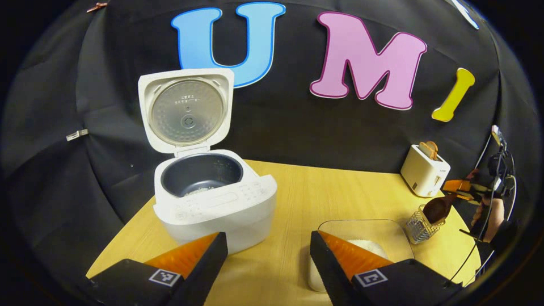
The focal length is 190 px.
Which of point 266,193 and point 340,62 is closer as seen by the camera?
point 266,193

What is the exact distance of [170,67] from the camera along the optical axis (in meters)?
0.45

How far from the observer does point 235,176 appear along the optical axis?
0.47 metres

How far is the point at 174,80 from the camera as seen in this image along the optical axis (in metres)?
0.35

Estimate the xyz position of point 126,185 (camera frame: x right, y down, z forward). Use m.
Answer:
(-0.669, 0.170, 0.625)

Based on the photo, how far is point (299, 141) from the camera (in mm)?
620

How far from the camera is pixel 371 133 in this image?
0.56 m

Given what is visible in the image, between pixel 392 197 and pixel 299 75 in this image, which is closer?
pixel 299 75

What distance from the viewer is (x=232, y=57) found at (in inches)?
17.18

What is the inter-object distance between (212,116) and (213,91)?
8.2 cm

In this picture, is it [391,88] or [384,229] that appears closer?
[384,229]

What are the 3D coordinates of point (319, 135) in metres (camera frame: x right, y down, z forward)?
(0.161, -0.067, 0.596)

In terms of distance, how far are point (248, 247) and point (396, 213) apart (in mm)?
469

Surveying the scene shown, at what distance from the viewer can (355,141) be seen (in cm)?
59.6

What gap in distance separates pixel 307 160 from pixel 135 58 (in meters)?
0.79

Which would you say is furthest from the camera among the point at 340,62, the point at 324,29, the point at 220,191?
the point at 340,62

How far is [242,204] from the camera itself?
280 millimetres

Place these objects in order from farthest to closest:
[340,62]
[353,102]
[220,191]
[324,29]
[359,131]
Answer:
1. [359,131]
2. [353,102]
3. [340,62]
4. [324,29]
5. [220,191]

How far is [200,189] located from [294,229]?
0.30 meters

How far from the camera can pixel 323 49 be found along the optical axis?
40.0 centimetres

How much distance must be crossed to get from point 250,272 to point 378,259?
328mm

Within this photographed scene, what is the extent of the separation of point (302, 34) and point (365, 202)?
60.8cm

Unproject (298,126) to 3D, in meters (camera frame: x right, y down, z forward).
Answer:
(0.086, -0.096, 0.578)
